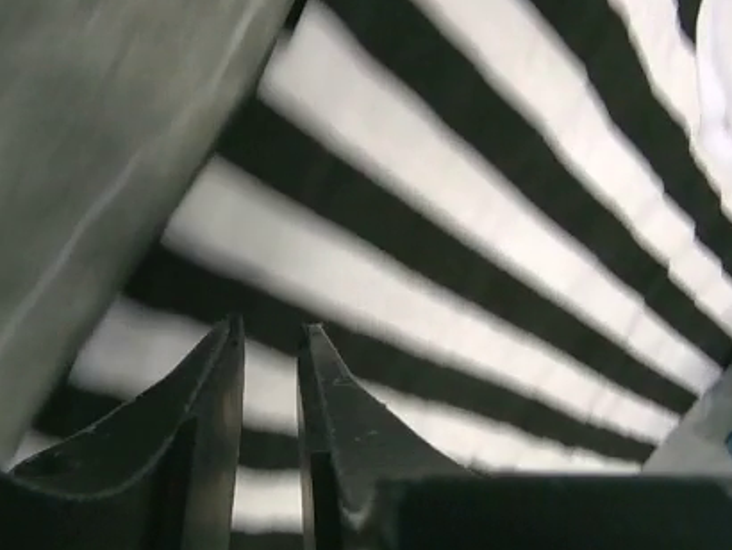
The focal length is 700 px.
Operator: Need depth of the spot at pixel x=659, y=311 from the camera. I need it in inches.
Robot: It's roughly 13.7 inches from the lens.
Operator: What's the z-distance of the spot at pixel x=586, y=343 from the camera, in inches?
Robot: The camera is 12.5 inches from the spot at pixel x=586, y=343.
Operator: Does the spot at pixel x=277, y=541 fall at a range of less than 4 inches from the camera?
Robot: No.
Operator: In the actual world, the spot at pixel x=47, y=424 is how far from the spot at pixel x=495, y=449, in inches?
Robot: ~8.1 inches
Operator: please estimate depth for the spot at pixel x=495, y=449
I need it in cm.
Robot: 31.3 centimeters from the camera.
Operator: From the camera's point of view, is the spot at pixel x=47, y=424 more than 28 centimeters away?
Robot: No.
